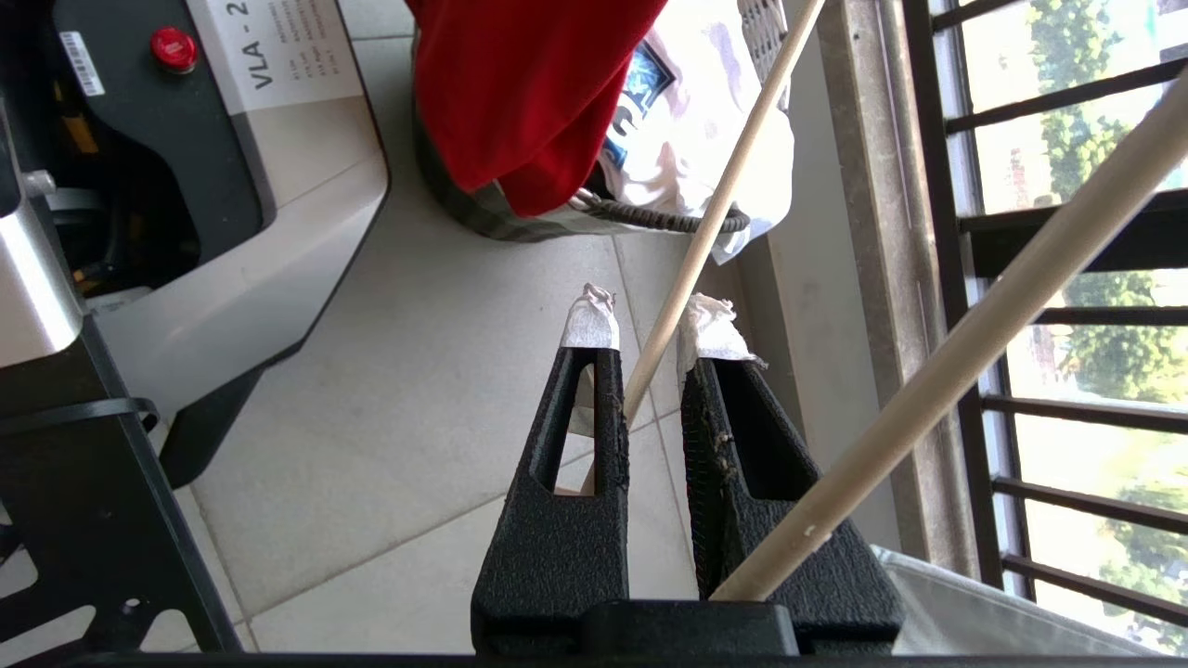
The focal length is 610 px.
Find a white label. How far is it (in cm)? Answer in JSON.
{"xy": [282, 43], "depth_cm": 44.7}
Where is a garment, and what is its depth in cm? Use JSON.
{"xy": [690, 86], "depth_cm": 51.8}
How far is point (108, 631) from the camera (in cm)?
23.6
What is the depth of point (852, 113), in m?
0.758
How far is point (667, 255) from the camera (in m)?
0.936
